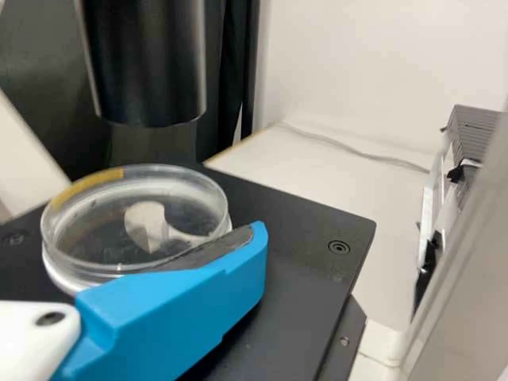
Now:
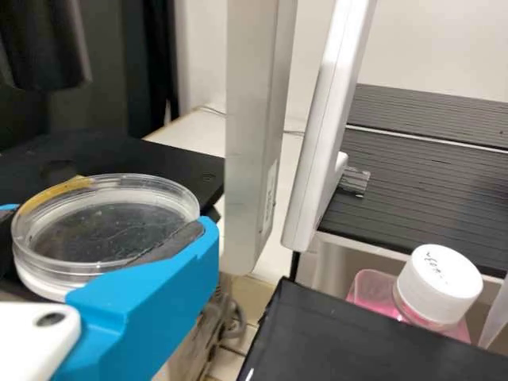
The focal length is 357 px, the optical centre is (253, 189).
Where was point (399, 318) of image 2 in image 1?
out of view
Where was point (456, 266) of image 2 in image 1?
out of view
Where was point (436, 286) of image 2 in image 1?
out of view
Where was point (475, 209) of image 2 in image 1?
out of view
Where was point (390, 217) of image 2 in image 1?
out of view
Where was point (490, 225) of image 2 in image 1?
out of view
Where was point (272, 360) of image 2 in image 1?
out of view
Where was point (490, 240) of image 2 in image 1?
out of view
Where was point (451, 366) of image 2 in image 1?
out of view
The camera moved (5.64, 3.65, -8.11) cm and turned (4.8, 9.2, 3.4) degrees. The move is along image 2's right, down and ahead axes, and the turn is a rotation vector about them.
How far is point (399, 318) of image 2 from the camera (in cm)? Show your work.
Match in image 1: out of view, so can't triangulate
Depth: about 22.9 cm
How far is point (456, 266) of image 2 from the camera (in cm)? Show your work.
Match in image 1: out of view, so can't triangulate
Depth: about 22.6 cm
